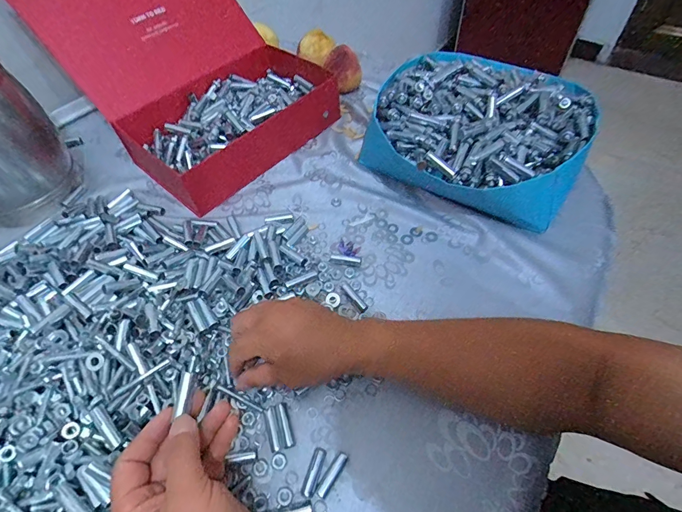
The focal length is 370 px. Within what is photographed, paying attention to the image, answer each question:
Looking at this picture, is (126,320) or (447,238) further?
(447,238)

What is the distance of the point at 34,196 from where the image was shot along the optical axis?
52.6cm

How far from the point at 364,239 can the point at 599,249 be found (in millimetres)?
299

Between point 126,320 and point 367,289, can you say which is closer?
point 126,320

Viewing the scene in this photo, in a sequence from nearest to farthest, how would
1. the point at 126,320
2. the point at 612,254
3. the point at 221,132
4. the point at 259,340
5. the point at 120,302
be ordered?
the point at 259,340 < the point at 126,320 < the point at 120,302 < the point at 612,254 < the point at 221,132

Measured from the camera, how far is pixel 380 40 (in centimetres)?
103.9

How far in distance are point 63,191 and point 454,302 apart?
22.60 inches

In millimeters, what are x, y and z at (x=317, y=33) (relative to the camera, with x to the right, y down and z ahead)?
(-42, -401, 676)

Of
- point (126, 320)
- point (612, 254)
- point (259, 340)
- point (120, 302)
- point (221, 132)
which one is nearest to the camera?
point (259, 340)

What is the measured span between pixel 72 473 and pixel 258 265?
25.2cm

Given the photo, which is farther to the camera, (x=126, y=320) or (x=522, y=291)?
(x=522, y=291)

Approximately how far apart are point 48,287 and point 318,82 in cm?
48.9

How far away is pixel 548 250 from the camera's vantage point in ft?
1.530

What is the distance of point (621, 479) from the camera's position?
0.444 metres

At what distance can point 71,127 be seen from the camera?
64.2cm

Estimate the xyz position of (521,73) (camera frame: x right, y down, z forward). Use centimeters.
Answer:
(25.9, -26.1, 53.5)

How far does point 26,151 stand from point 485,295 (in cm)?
62.4

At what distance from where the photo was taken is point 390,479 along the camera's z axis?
1.098 ft

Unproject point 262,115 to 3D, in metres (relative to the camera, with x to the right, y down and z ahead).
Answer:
(-0.117, -0.209, 0.558)

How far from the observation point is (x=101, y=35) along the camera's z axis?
0.547 metres

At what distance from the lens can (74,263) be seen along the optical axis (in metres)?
0.437

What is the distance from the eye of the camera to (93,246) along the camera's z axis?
1.499ft

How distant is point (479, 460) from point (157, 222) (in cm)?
47.4
